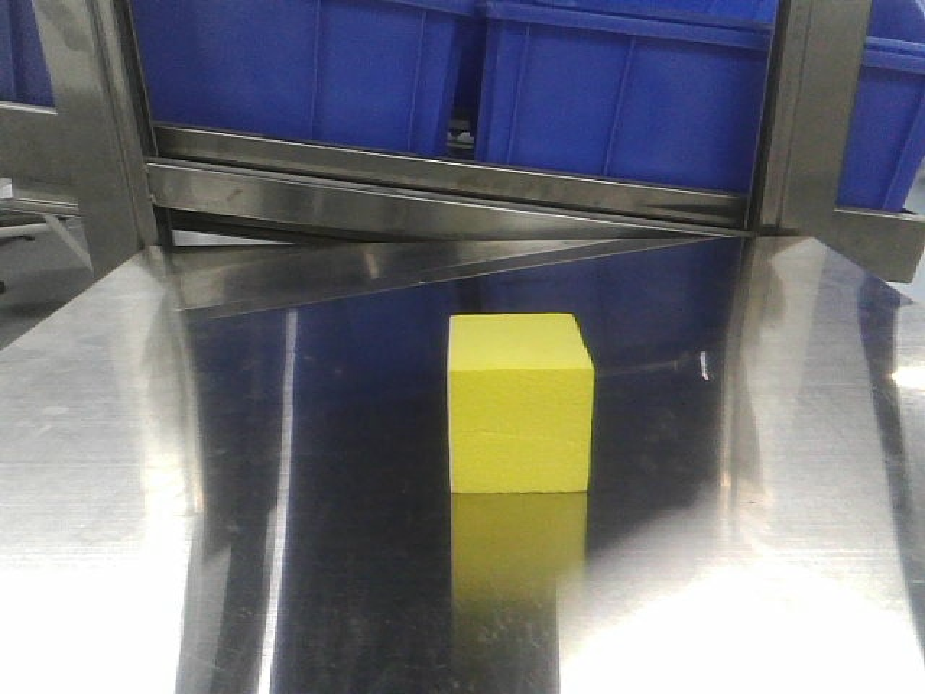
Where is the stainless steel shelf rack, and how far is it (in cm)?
(109, 213), 65.6 cm
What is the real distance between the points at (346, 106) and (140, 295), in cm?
27.8
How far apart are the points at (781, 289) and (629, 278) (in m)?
0.152
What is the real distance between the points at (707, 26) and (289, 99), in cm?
41.7
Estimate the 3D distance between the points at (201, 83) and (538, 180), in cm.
35.2
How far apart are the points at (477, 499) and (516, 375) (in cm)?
6.0
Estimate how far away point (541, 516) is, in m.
0.312
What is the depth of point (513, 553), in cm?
32.0
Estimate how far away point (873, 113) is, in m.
0.709
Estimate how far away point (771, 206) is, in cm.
66.3
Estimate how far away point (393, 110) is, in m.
0.728
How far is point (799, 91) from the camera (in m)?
0.624
